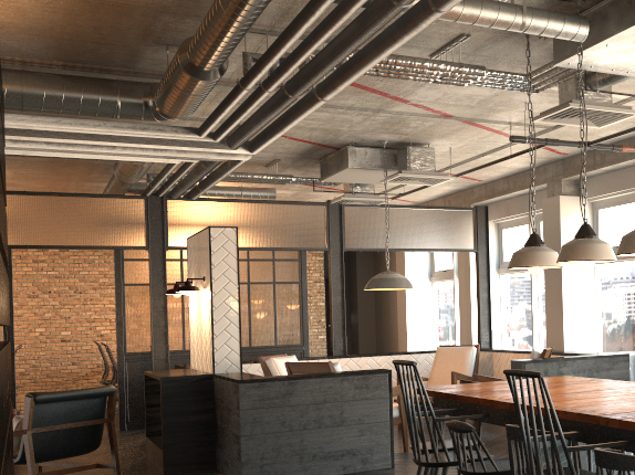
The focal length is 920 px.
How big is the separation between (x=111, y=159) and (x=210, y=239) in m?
1.10

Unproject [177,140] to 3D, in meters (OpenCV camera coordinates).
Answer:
(-1.02, -0.76, 8.36)

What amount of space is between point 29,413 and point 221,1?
417cm

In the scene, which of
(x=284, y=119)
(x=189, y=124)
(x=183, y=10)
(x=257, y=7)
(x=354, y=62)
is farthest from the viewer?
(x=189, y=124)

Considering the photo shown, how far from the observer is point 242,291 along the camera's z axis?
1312 cm

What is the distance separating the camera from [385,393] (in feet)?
26.2

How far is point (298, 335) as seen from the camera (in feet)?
43.4

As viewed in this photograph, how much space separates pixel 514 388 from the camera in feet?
12.8

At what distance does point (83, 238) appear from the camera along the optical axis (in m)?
11.7

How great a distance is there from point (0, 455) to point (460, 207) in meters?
9.32

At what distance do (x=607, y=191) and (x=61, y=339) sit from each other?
9158mm

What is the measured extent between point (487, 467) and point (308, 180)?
715cm

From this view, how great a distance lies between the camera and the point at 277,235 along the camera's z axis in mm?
12203

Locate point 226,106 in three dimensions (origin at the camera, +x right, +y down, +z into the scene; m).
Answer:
(-0.55, -0.87, 6.94)

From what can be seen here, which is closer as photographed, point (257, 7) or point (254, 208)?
point (257, 7)

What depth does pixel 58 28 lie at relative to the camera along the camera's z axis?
668 cm

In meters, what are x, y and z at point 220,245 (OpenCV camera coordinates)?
(-0.78, 0.08, 8.97)

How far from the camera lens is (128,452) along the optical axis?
10.4 metres

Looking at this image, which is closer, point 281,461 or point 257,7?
point 257,7

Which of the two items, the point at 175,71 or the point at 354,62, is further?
the point at 175,71

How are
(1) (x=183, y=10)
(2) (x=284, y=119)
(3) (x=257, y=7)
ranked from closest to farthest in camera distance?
(3) (x=257, y=7) < (1) (x=183, y=10) < (2) (x=284, y=119)

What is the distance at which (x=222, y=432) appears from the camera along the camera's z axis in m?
8.42

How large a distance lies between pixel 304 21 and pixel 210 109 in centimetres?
408
